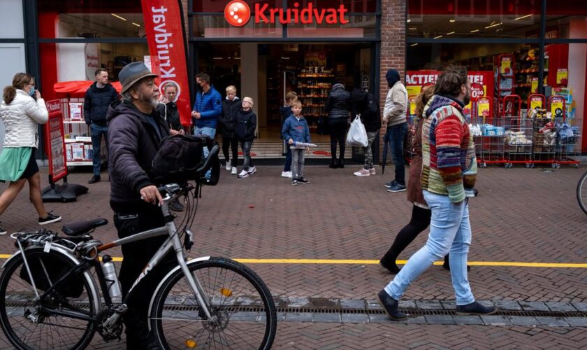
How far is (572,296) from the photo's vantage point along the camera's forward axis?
5.57m

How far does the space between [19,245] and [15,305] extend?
111 cm

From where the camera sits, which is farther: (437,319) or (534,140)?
(534,140)

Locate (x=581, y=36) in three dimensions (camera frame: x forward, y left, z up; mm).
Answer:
(13469, -5933, 2862)

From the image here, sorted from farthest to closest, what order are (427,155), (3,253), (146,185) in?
(3,253), (427,155), (146,185)

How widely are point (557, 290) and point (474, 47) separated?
8.52 metres

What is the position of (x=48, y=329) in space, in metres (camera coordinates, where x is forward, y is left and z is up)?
(4.29, 1.61, -1.01)

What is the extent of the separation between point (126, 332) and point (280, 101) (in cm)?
1499

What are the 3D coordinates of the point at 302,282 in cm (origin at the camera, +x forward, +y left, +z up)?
(593, -8, -97)

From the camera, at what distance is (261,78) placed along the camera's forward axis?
18641 mm

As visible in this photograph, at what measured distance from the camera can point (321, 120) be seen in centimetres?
1313

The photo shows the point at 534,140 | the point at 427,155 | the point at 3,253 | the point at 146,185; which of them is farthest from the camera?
the point at 534,140

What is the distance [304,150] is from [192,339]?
7.15 meters

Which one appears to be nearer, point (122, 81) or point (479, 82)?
point (122, 81)

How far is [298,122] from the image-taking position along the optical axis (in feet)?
36.4

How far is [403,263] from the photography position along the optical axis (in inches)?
255

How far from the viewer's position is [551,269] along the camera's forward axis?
6.30 m

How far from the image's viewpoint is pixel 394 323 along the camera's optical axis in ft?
16.5

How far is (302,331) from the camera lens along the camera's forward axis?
487 cm

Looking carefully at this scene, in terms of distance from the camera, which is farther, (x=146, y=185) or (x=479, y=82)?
(x=479, y=82)

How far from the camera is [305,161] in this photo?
13.4 meters

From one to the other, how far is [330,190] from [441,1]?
5.22 meters

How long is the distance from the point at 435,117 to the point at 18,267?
3077 mm
